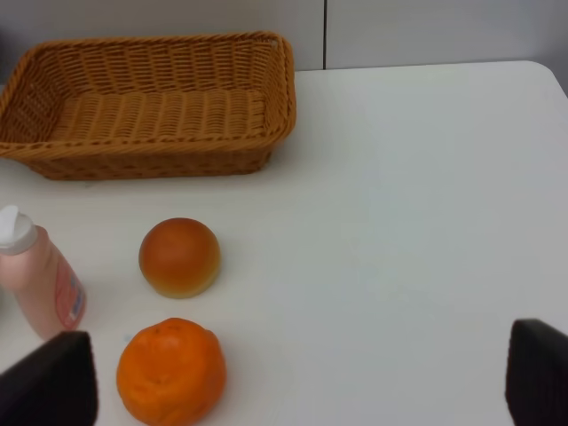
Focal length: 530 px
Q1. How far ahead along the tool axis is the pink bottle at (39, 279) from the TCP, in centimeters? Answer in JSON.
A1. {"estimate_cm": 23.5}

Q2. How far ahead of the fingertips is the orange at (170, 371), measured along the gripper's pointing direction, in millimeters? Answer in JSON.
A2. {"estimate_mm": 182}

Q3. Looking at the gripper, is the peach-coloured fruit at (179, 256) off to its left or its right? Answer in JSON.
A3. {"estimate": "left"}

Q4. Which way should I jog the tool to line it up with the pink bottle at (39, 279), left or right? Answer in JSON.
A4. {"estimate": "left"}

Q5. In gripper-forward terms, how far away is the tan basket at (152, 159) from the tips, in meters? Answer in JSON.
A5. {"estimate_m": 0.391}

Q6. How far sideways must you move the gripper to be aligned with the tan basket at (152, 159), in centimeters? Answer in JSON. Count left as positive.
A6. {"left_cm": 12.7}

